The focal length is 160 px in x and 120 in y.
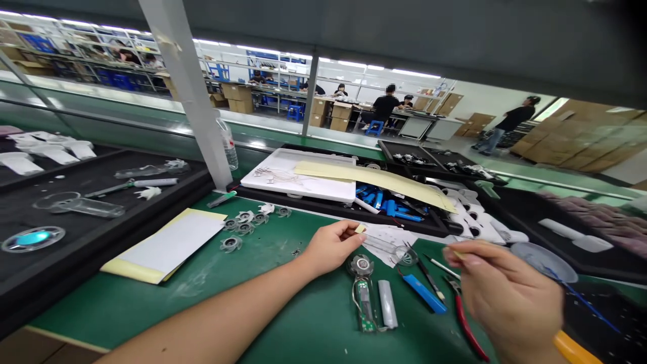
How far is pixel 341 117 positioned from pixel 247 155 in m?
3.367

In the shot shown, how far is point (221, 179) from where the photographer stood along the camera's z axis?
1.245ft

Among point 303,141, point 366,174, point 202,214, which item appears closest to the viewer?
point 202,214

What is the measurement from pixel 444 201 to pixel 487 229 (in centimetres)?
13.6

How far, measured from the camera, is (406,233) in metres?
0.377

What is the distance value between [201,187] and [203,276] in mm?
240

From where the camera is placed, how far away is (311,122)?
3.458m

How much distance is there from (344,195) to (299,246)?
16.9 cm

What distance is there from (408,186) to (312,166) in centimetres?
28.3

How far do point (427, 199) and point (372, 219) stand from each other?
19.0cm

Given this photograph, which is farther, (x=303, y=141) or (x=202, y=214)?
(x=303, y=141)

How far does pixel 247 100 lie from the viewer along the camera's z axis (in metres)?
3.871

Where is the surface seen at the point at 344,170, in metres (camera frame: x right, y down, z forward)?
(0.062, -0.043, 0.458)

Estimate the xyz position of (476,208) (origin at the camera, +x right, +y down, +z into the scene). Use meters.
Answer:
(0.476, 0.109, 0.492)

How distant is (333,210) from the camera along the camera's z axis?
382 millimetres

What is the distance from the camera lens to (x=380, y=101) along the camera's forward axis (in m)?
3.425

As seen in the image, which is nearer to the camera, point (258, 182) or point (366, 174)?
point (258, 182)

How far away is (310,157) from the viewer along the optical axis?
1.697ft

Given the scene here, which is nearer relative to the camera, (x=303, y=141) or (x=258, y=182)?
(x=258, y=182)

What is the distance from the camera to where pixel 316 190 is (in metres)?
0.381

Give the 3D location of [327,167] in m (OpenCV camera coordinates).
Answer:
(0.013, -0.056, 0.463)

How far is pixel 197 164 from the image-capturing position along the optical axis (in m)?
0.417

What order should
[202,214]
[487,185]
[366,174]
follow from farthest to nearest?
[487,185], [366,174], [202,214]
